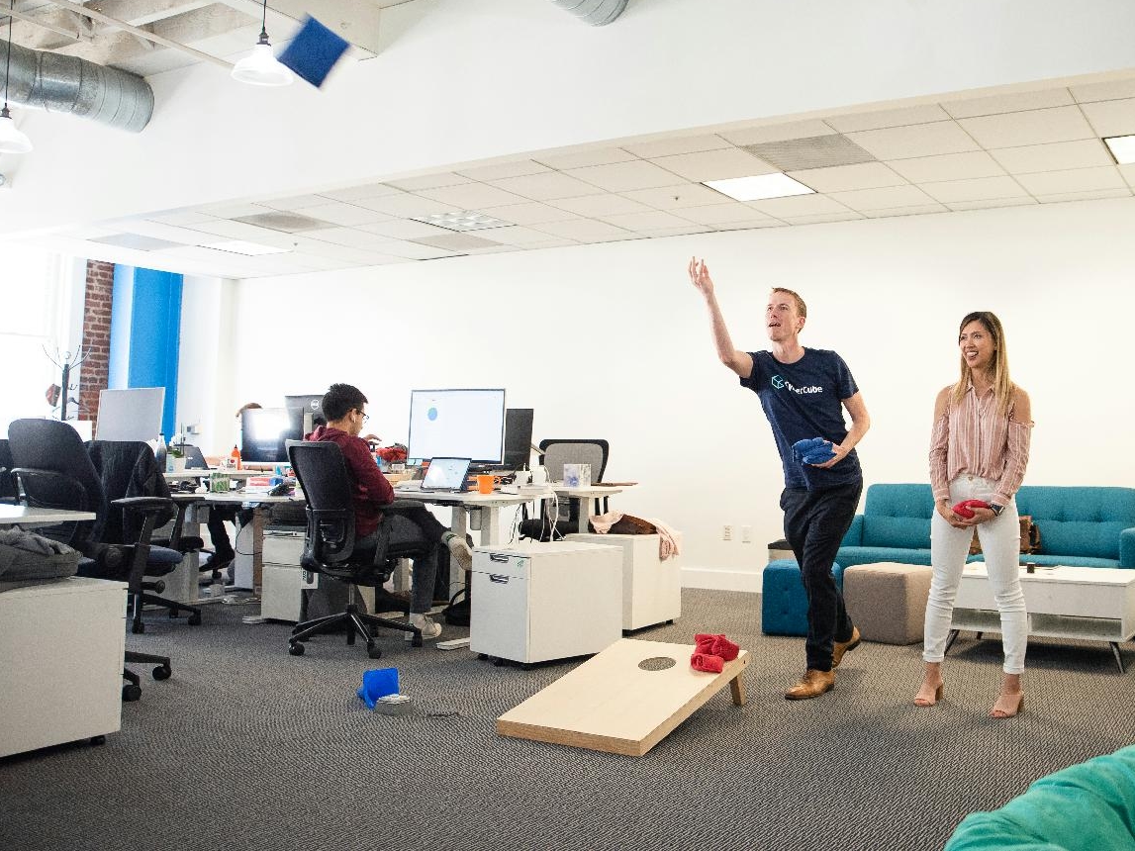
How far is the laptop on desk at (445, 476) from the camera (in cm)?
568.4
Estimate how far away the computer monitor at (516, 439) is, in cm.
660.5
